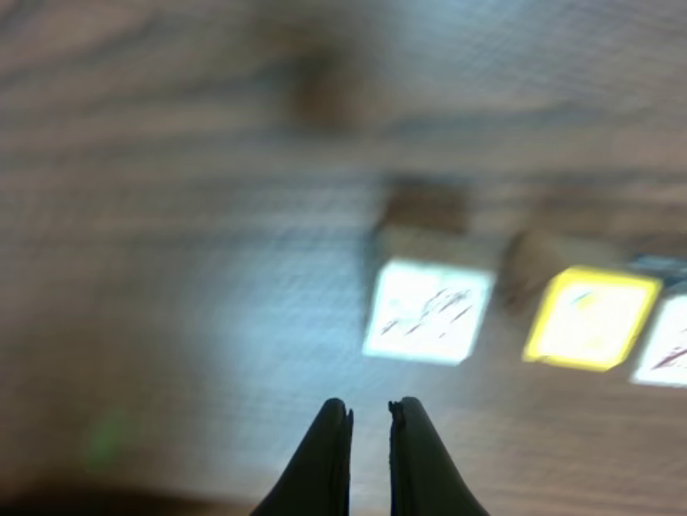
Q: Estimate the camera's range to the surface at (x=10, y=283). (Unit: inches) Number only.
A: 6.4
Q: what's the real distance the surface at (x=229, y=53) to the blocks near (x=591, y=318)
(Unit: inches) Number only. Answer "absent" if you can't see it.
A: 5.0
